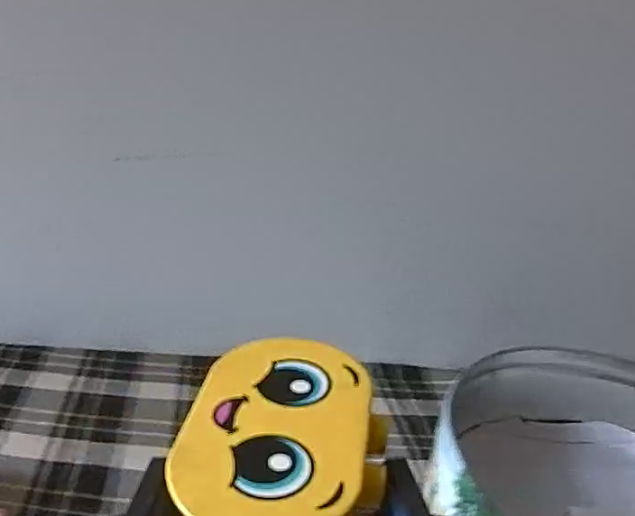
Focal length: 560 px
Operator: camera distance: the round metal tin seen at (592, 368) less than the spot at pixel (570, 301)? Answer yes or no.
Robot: Yes
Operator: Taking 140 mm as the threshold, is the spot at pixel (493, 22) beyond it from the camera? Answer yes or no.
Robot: Yes
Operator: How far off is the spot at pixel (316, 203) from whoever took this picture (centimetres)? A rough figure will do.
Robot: 37 cm
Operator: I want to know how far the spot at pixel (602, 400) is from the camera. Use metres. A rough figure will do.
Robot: 0.34 m
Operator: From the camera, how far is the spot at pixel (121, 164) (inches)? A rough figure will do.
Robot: 14 in
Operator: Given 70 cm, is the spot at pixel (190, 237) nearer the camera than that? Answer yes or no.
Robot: Yes
